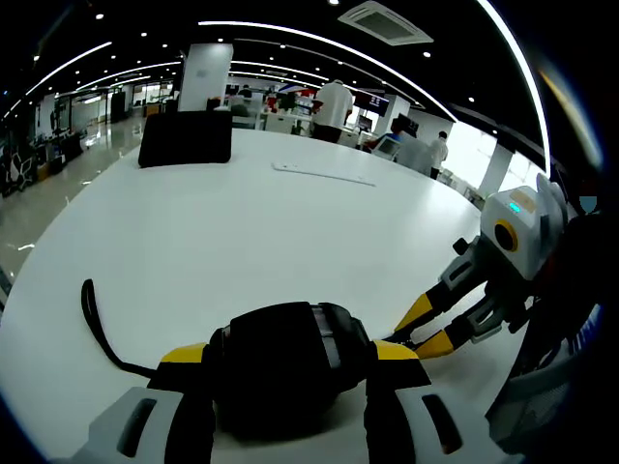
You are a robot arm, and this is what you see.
Query: What's the distance to the spot at pixel x=280, y=75 from the camera position? I need it in mm. Roughly is fine.
Result: about 4889 millimeters
Query: Determine the distance from the spot at pixel x=314, y=143 to the spot at pixel x=190, y=343. I need it in mm. Roughly is fine.
Result: about 864 millimeters
Query: Tell me which of the spot at pixel x=397, y=82 and the spot at pixel x=218, y=237 sits nearer to the lens.
Result: the spot at pixel x=218, y=237
Query: Which of the spot at pixel x=204, y=349 and the spot at pixel x=327, y=262 is at the front, depth-wise?
Result: the spot at pixel x=204, y=349
Query: Distance, the spot at pixel x=327, y=262 to the spot at pixel x=204, y=349? I need it in mm. Roughly is fine.
Result: about 176 millimeters
Query: how much deeper in the frame is the spot at pixel x=314, y=143 than the spot at pixel x=190, y=343
I need it in mm. Roughly is fine.
Result: about 685 millimeters
Query: how far between the spot at pixel x=218, y=237 and the spot at pixel x=397, y=82
I need it in mm. Roughly is fine.
Result: about 6318 millimeters
